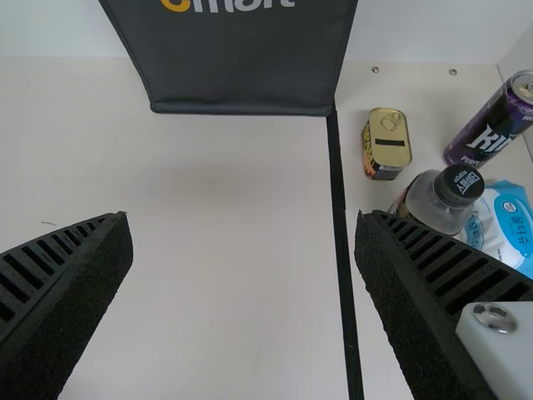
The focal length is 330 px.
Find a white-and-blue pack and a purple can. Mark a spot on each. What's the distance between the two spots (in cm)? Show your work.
White-and-blue pack: pixel (506, 225), depth: about 41.4 cm
Purple can: pixel (493, 120), depth: about 41.0 cm
Gap in the image plane: about 13.5 cm
Depth gap = 41.4 - 41.0 = 0.4 cm
Distance = sqrt(gap in the image plane^2 + depth gap^2) = sqrt(13.5^2 + 0.4^2) = 13.5 cm
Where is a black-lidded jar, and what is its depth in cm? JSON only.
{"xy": [441, 199], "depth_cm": 31.6}
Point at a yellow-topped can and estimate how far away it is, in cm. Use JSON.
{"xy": [387, 141], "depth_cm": 47.2}
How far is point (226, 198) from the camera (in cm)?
47.9
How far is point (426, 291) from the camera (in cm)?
7.4
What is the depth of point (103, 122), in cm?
53.4
